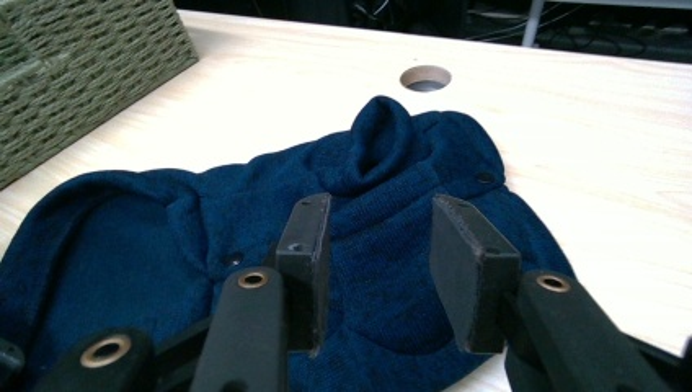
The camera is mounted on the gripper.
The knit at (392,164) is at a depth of 24 cm.
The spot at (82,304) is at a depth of 23 cm.
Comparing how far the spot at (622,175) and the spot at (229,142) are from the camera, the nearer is the spot at (622,175).
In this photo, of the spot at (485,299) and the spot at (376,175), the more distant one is the spot at (376,175).
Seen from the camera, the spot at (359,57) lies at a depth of 40 cm.
